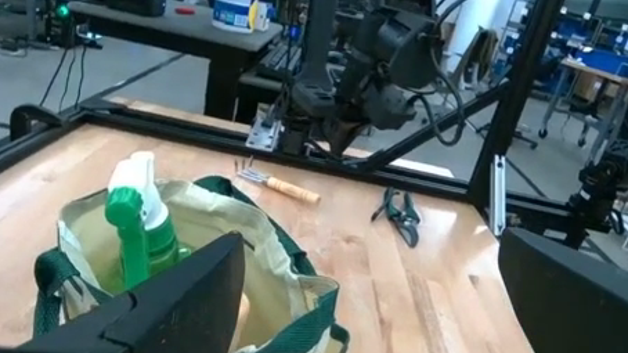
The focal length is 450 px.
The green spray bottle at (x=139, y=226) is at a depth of 21.0 cm.
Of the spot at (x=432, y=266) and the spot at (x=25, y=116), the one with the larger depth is the spot at (x=25, y=116).
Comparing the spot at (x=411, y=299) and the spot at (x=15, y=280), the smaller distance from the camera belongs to the spot at (x=15, y=280).
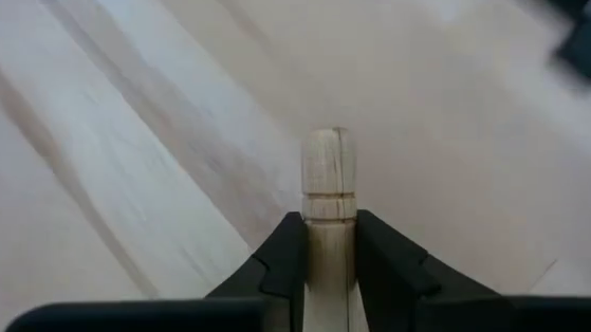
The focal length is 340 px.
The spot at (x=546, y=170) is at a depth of 14.5 cm.
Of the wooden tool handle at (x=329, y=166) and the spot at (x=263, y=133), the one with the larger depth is the spot at (x=263, y=133).
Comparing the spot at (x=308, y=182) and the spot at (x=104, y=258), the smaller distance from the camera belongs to the spot at (x=308, y=182).
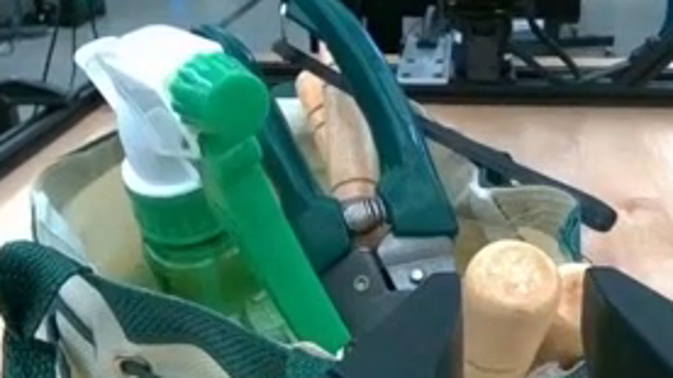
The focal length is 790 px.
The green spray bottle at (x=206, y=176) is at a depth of 18.2 cm.
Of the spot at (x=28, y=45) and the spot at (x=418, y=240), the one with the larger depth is the spot at (x=28, y=45).
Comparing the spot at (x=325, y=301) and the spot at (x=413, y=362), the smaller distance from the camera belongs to the spot at (x=413, y=362).
